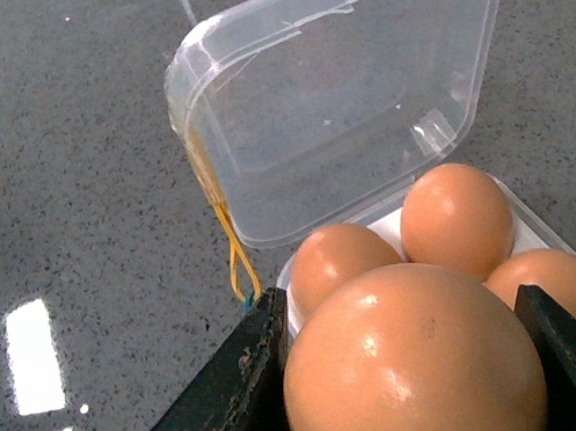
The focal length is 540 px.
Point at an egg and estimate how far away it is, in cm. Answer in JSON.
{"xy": [415, 386], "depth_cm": 7.1}
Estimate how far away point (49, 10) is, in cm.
45.8
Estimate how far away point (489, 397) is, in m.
0.072
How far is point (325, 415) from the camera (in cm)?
7.4
